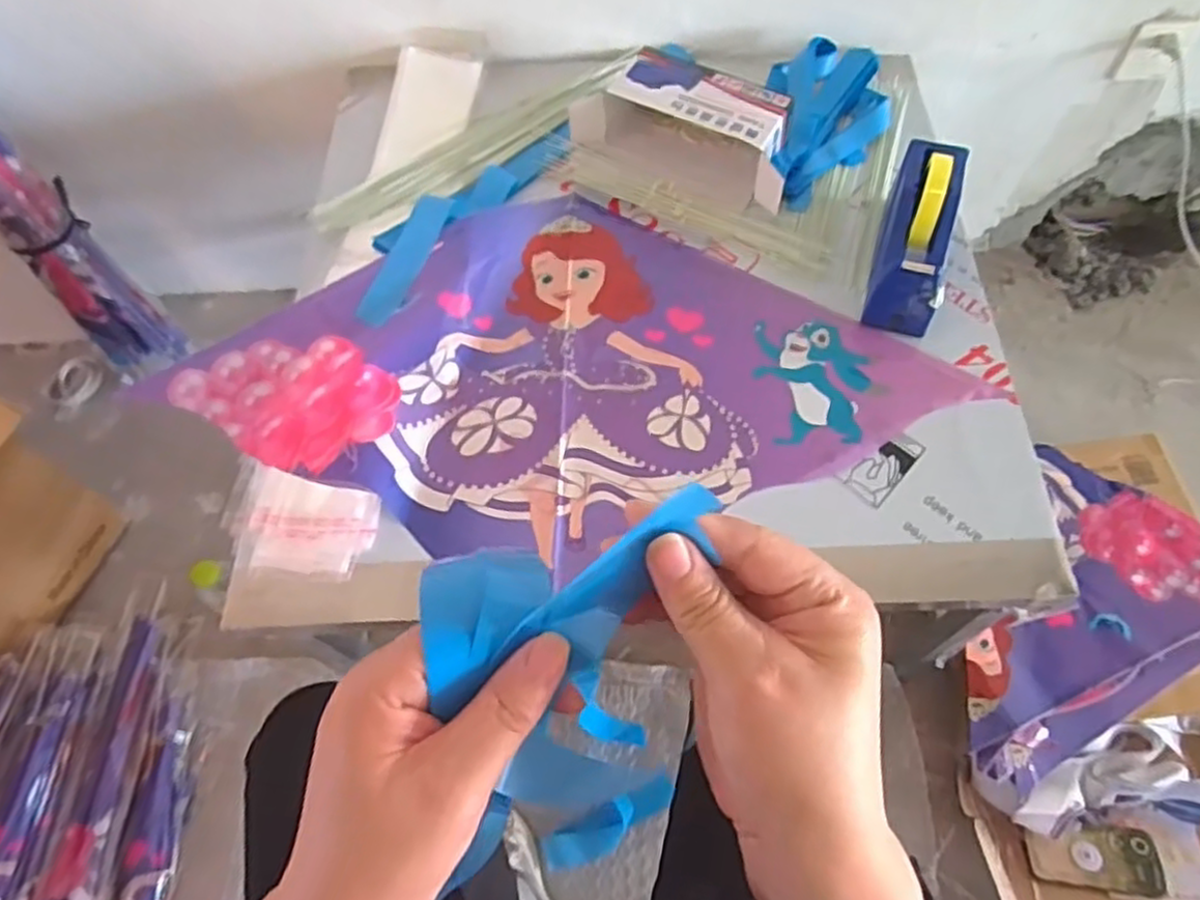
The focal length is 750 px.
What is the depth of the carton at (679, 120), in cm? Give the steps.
Opposite edges: (570, 110), (783, 183)
Physical span ≈ 27.7 cm
Span in pixels = √((783 − 570)² + (183 − 110)²) = 225 px
Distance = focal length × physical span ÷ span in pixels = 750 × 27.7 ÷ 225 = 92.3 cm
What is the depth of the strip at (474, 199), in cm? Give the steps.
Opposite edges: (356, 314), (564, 121)
Physical span ≈ 33.2 cm
Span in pixels = √((564 − 356)² + (314 − 121)²) = 284 px
Distance = focal length × physical span ÷ span in pixels = 750 × 33.2 ÷ 284 = 87.7 cm
